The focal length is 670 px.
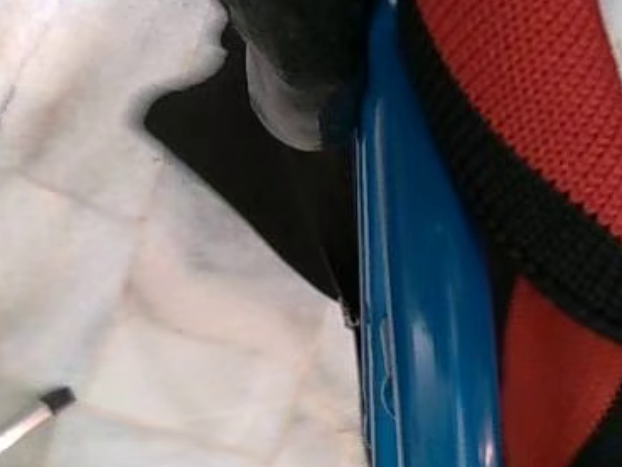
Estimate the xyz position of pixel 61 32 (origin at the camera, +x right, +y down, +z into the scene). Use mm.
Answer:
(-300, -242, 799)

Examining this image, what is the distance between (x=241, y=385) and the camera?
904 mm

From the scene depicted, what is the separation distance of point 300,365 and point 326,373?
35 mm

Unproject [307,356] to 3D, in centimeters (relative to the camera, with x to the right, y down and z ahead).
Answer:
(-0.4, 15.8, 88.2)

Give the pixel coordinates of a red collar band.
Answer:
(513, 96)

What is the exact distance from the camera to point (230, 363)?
2.943 feet

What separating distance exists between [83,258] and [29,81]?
232 mm

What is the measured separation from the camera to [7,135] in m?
0.847

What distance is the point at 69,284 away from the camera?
0.896 meters

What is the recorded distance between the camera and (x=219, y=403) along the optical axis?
0.916m

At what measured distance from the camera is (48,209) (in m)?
0.870

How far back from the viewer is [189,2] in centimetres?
76.8

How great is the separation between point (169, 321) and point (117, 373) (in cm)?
11.0

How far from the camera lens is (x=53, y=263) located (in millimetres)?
890

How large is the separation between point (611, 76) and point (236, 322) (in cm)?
83.2
